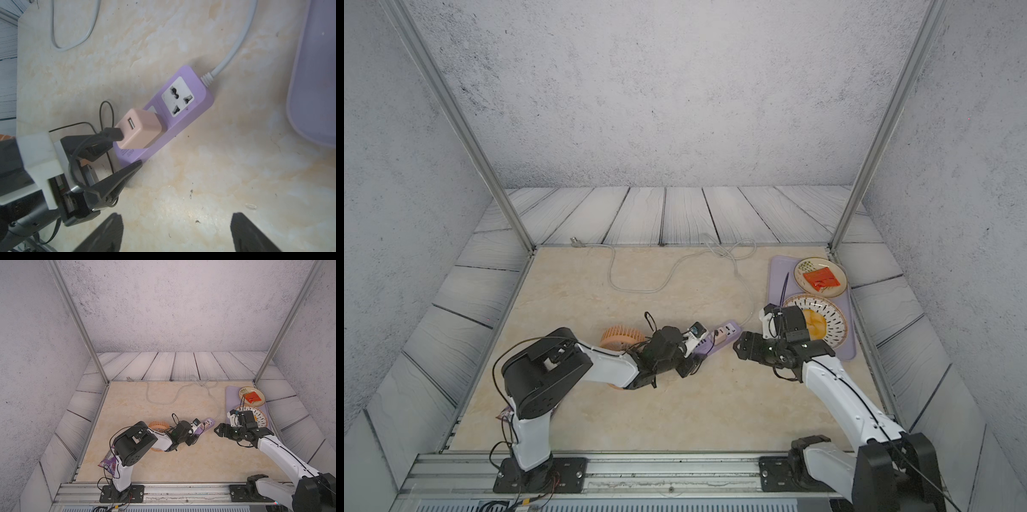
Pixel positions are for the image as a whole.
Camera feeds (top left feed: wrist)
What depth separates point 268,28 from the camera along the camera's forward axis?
14.5 cm

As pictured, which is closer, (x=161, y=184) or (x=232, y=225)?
(x=232, y=225)

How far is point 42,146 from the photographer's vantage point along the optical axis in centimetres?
12.3

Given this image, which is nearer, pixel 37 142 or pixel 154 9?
pixel 37 142

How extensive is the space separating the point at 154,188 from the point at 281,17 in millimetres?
247

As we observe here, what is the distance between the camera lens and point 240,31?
0.160 m

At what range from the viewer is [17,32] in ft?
1.920

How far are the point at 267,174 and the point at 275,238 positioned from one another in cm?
5.9

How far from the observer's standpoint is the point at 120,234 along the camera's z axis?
9.0 cm

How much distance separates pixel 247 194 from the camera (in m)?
0.147

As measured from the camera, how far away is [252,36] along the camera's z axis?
0.501 feet

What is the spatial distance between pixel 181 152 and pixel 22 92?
0.652 meters

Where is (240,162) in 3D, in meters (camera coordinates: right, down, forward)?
(0.081, 0.038, 0.153)

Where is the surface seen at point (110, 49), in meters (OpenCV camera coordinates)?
(-0.109, -0.137, 0.285)

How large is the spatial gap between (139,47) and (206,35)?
0.383 feet

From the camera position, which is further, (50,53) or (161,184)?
(50,53)

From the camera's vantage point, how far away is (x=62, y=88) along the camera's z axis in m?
0.381
